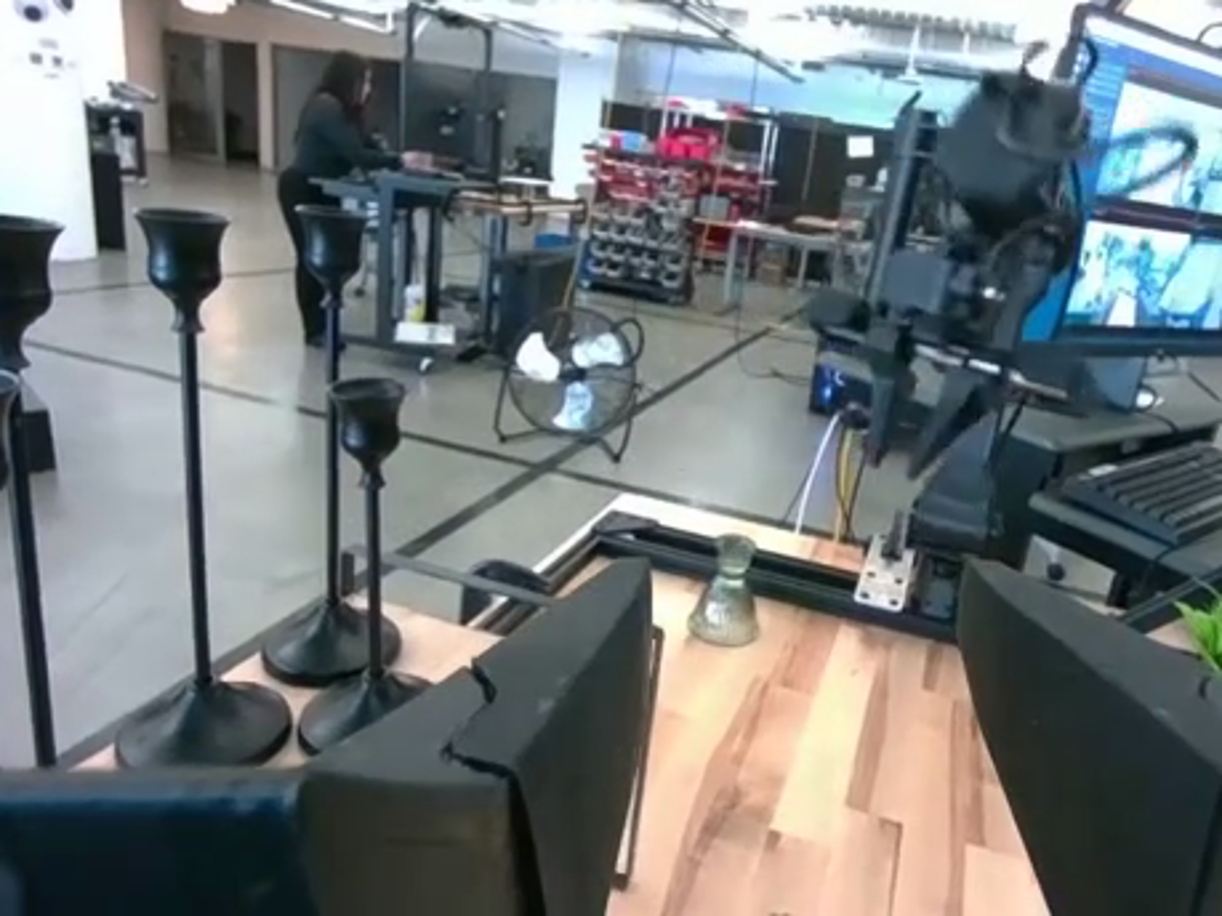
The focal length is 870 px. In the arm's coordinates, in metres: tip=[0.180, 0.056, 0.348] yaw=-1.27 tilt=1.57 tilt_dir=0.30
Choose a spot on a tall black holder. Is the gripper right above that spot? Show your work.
Tall black holder: at (219, 725)
Going straight down, the gripper lands: below the picture
Gap right in the picture ≈ -0.199 m
Gap up in the picture ≈ 0.203 m
Picture right, in the arm's axes = (cos(yaw), sin(yaw)) = (cos(-1.27), sin(-1.27)) = (0.296, -0.955)
Picture up, in the arm's axes = (-sin(yaw), cos(yaw)) = (0.955, 0.296)
Move = gap right × picture right + gap up × picture up = -0.199 × (0.296, -0.955) + 0.203 × (0.955, 0.296) = (0.135, 0.250) m
Target = tip + move = (0.180, 0.056) + (0.135, 0.250) = (0.315, 0.306) m
Distance to move = √(0.135² + 0.250²) = 0.284 m
Lined up (within 0.02 m)? 0.284 ≥ 0.02, so no
